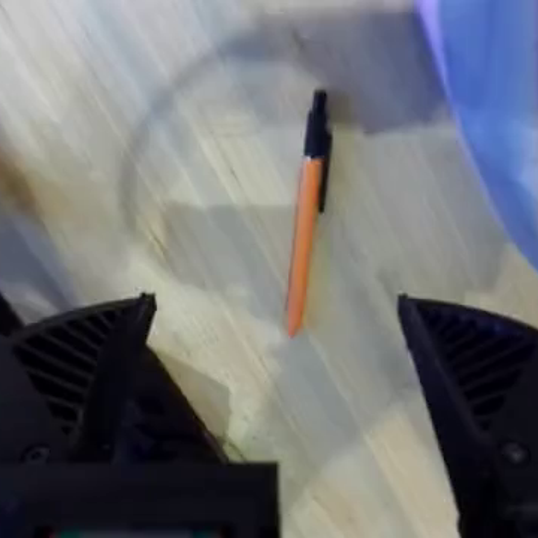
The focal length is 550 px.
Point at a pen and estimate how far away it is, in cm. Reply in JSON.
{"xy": [305, 224], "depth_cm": 30.4}
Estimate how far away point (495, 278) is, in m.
0.314
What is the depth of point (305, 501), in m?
0.409
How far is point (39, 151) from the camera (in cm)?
31.1
